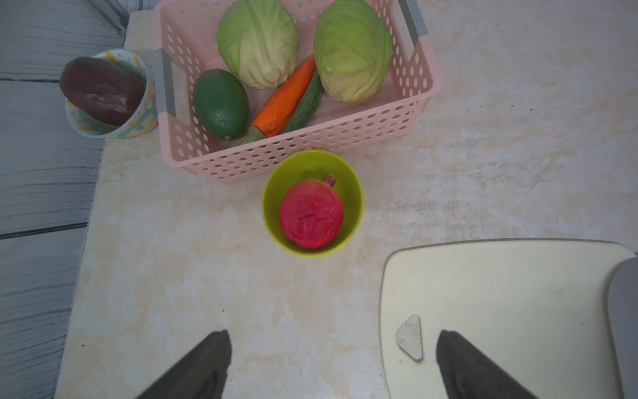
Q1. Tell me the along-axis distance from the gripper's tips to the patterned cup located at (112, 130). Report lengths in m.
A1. 0.246m.

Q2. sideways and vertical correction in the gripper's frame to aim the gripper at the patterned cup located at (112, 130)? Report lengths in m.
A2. You'd move 0.282m left and 0.040m up.

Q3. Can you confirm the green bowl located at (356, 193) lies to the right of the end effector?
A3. yes

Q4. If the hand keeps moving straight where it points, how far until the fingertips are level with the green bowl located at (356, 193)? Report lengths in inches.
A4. 6.2in forward.

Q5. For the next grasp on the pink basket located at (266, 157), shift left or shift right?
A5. Left for the pink basket located at (266, 157).

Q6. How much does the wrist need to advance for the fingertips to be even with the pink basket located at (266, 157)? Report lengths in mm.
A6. Something like 195mm.

